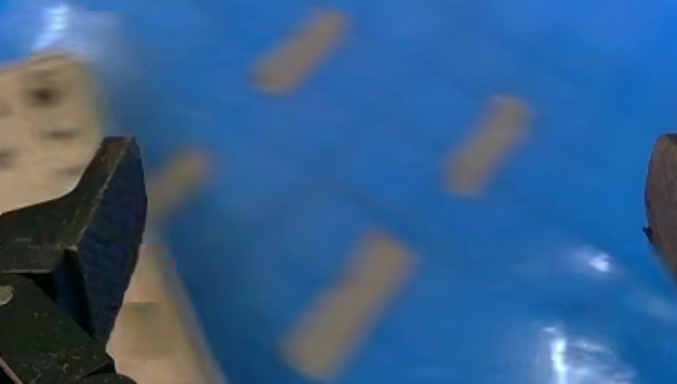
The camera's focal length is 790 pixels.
Could you estimate how far the point at <366, 326> is from the camera? (in inches)
Answer:
8.8 inches
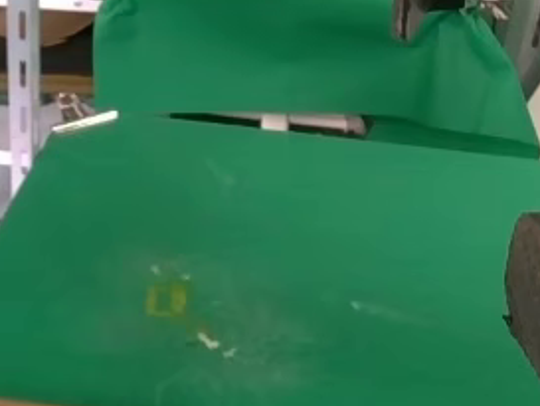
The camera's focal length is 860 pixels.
Could you estimate how far the point at <4, 90> is from the camera? (in inches)
Answer:
75.3 inches
